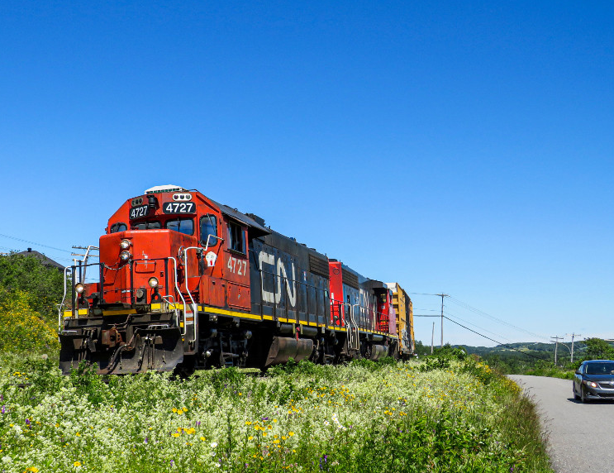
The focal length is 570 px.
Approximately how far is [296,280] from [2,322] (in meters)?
15.1

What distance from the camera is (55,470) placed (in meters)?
4.16

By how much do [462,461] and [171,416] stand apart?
3.23 m

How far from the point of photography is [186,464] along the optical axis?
4.67m

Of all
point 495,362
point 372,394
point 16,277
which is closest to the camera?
point 372,394

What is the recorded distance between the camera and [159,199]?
1375cm

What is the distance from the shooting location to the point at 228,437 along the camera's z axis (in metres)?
5.36

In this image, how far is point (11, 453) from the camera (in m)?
4.58

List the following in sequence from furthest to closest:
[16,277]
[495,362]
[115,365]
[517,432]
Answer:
[495,362], [16,277], [115,365], [517,432]

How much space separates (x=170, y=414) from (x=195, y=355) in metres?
6.58

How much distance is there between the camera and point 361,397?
9448 mm

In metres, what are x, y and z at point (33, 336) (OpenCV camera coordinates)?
(-12.78, 4.70, 25.90)

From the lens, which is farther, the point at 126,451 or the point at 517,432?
the point at 517,432

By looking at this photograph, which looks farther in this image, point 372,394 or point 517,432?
point 372,394

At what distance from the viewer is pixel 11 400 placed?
21.6 feet

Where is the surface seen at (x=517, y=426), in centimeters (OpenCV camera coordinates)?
(321, 290, 859)

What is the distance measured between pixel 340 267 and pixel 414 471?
1985 cm

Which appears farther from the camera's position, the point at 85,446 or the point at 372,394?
the point at 372,394

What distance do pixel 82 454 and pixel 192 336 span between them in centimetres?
747

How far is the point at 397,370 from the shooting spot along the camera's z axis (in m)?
19.1

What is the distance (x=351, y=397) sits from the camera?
9335mm

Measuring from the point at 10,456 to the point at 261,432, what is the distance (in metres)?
2.25

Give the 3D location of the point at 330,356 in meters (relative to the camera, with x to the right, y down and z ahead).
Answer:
(0.94, 4.93, 22.93)
